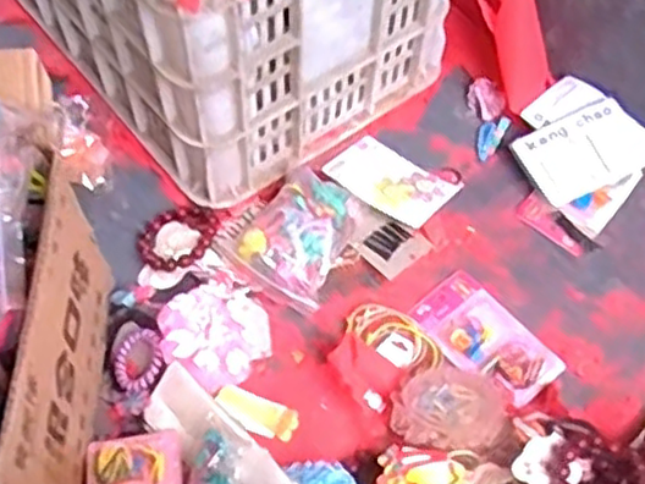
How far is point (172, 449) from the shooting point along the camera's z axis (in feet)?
2.27

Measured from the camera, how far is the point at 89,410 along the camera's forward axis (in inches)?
28.24

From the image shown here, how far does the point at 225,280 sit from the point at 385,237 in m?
0.17

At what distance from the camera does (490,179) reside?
897mm

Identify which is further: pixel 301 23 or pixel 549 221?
pixel 549 221

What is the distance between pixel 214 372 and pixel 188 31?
29.2 centimetres

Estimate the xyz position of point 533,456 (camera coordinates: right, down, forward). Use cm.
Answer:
(17.2, 17.5, 67.4)

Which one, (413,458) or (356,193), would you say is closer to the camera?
(413,458)

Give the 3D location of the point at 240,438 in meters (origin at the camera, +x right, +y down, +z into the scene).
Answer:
(-0.067, 0.159, 0.661)

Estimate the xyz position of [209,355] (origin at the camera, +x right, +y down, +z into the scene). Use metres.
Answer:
(-0.100, 0.100, 0.725)

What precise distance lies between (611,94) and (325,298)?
0.40 metres

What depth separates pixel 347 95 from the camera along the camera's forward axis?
0.88 m

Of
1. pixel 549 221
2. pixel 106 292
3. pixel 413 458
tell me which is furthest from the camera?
pixel 549 221

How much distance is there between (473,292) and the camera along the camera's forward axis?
2.671 ft

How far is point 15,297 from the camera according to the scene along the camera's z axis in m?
0.53

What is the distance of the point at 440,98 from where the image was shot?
95.7 centimetres

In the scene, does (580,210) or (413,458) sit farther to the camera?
(580,210)

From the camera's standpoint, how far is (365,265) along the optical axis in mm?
827

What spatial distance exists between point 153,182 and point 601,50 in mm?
498

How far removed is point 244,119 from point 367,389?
277mm

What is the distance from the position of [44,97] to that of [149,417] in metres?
0.29

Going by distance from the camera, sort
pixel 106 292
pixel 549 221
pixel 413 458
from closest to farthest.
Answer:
pixel 413 458 < pixel 106 292 < pixel 549 221

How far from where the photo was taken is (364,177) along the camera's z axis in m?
0.87
